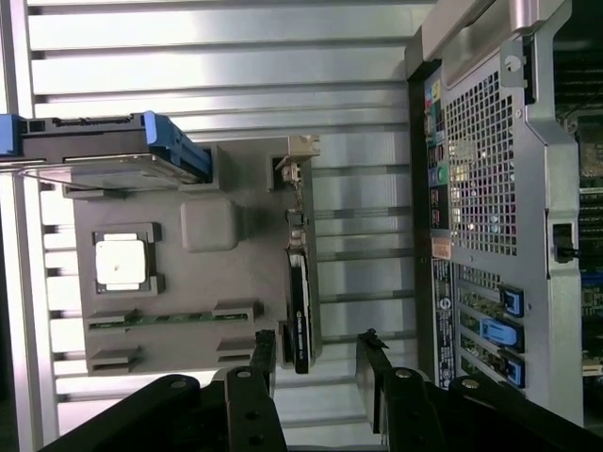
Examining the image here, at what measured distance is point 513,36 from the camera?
198mm

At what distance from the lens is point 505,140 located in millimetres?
214

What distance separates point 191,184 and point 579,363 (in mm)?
278

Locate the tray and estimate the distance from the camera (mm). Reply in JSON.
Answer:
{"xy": [180, 330], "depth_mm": 333}

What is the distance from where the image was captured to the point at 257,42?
13.37 inches

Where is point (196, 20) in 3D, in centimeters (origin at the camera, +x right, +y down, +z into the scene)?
(-9.6, -19.3, 33.7)

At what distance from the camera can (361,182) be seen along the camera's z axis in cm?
34.7

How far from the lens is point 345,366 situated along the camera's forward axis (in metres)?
0.35

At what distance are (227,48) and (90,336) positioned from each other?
0.29 m

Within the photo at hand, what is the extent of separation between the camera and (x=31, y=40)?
13.21 inches

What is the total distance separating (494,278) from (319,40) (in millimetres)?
254

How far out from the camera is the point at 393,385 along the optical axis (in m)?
0.09

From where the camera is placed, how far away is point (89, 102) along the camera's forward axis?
0.34m

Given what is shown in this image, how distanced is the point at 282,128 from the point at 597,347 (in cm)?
35.6

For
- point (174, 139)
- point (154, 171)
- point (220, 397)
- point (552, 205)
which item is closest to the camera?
point (220, 397)

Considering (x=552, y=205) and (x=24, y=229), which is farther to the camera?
(x=24, y=229)

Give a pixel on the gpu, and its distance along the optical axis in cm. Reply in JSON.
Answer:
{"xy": [299, 310], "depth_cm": 26.8}

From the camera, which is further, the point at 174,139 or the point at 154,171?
the point at 154,171

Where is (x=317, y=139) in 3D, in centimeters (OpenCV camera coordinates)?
(1.0, -5.4, 22.1)
